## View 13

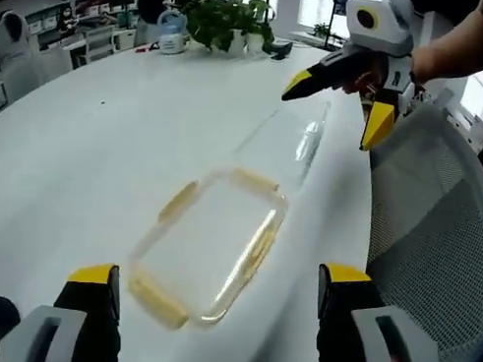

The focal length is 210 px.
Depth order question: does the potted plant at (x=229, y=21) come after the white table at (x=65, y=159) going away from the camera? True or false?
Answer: True
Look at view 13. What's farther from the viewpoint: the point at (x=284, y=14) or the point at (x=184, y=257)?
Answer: The point at (x=284, y=14)
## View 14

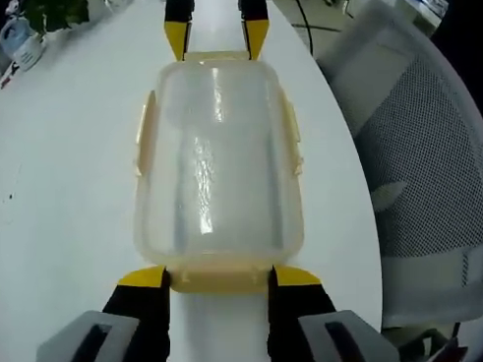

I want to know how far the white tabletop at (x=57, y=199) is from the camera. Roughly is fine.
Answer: 21 cm
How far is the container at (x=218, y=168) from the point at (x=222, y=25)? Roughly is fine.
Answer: 37 cm
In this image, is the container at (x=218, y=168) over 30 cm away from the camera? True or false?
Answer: False
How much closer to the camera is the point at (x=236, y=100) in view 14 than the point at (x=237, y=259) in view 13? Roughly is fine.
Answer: 3 cm
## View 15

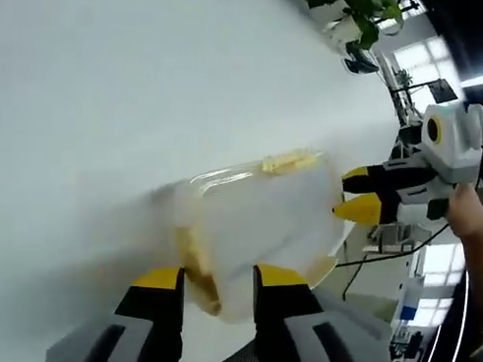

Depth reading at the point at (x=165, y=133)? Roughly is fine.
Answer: 18 cm
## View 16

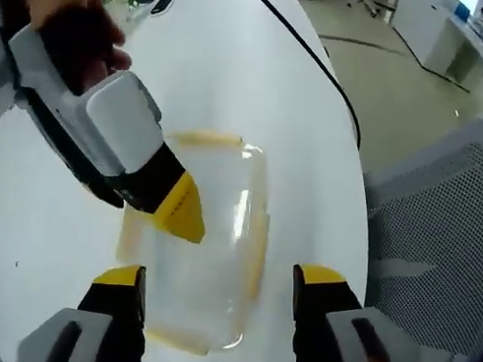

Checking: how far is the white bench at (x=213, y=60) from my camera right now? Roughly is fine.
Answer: 30 cm
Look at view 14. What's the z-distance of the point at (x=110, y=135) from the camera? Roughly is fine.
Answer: 25 cm
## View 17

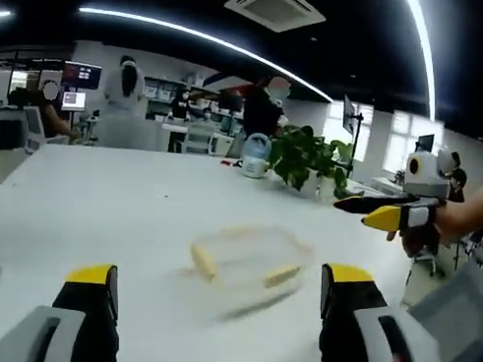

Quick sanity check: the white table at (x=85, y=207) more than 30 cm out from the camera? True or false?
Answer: True
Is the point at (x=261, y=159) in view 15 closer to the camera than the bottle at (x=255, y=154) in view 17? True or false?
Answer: True
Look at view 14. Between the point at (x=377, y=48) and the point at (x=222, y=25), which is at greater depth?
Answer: The point at (x=222, y=25)
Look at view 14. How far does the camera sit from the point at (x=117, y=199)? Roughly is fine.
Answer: 22 cm
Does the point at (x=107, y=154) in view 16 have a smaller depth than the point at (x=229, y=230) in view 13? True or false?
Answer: True
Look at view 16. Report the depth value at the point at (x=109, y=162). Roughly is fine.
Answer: 6 cm
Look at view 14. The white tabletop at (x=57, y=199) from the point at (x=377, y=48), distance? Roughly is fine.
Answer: 52 cm
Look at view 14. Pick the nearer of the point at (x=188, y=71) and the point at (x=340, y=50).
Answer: The point at (x=188, y=71)
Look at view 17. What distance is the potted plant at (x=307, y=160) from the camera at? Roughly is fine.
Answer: 80 cm
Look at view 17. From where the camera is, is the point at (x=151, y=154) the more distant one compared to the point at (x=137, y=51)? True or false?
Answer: False
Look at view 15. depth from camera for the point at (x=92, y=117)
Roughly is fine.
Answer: 14 cm
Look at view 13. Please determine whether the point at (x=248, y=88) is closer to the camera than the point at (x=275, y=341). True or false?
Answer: False
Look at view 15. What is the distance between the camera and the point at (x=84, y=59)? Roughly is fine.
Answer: 13 cm
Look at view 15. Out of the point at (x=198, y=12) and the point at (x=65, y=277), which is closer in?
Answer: The point at (x=65, y=277)
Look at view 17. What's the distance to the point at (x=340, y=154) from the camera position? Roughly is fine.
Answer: 85 cm
